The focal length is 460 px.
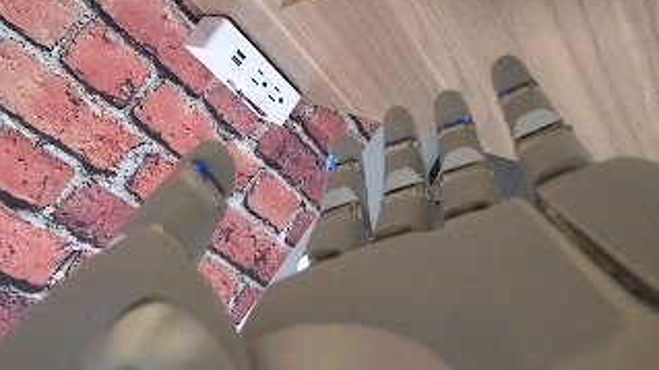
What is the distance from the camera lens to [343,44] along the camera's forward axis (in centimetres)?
38.0

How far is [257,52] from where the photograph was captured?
1.695ft

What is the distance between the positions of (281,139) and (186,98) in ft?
0.508

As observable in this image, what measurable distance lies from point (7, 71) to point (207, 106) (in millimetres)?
220

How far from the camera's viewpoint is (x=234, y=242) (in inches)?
26.41

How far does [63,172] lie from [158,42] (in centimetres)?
17.3

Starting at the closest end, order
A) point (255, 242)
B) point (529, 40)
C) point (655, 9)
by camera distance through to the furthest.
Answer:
1. point (655, 9)
2. point (529, 40)
3. point (255, 242)

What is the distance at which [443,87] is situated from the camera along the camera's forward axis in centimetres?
34.1

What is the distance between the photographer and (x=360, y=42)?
0.359 meters

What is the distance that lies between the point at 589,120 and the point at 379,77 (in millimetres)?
170

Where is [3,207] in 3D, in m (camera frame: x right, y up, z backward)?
(-0.347, -0.020, -0.486)

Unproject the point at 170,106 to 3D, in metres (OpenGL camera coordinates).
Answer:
(-0.199, 0.092, -0.562)

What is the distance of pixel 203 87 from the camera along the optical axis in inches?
22.87

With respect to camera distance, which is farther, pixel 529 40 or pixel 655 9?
pixel 529 40

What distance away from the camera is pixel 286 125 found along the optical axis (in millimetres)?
668

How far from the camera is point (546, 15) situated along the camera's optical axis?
220mm

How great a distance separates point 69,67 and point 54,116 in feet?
0.171

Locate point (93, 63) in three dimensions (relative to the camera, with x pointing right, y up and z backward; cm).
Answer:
(-26.4, 12.7, -49.7)

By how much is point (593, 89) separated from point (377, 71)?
0.175 metres

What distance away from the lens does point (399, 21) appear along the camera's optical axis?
0.981 ft

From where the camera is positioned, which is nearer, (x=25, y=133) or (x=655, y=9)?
(x=655, y=9)

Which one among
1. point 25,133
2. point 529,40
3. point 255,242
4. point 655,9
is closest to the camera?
point 655,9
